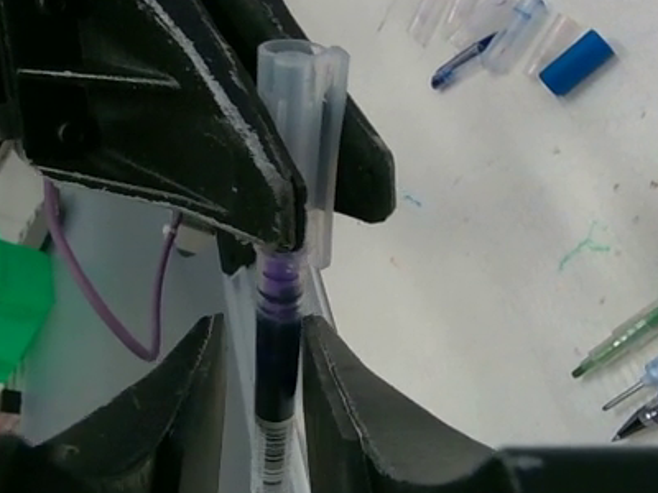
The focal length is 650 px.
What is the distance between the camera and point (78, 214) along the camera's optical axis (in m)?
0.83

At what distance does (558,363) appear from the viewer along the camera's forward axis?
0.29m

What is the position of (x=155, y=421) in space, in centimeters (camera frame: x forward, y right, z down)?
(8.2, -2.2, 2.2)

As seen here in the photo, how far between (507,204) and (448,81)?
9.5cm

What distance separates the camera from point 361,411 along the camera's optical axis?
88mm

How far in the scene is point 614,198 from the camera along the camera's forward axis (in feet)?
0.94

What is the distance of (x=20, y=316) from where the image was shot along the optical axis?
747 mm

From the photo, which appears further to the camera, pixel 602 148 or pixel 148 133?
pixel 602 148

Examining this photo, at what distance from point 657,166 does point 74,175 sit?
9.33 inches

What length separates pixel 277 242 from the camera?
104mm

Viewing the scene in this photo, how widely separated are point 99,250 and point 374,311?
1.516ft

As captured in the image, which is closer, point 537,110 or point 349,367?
point 349,367

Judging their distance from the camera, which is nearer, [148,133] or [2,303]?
[148,133]

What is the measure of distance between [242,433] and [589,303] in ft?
0.81

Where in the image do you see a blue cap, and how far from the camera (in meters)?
(574, 63), 0.306 meters

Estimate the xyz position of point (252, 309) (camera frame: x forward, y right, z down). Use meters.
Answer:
(0.462, -0.055, 0.045)

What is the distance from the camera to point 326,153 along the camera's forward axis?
0.11 m

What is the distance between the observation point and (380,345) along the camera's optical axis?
365 mm

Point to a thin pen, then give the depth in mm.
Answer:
(267, 465), 156 mm

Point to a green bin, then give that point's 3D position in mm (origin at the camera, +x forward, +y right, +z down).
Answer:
(0, 311), at (731, -386, 77)
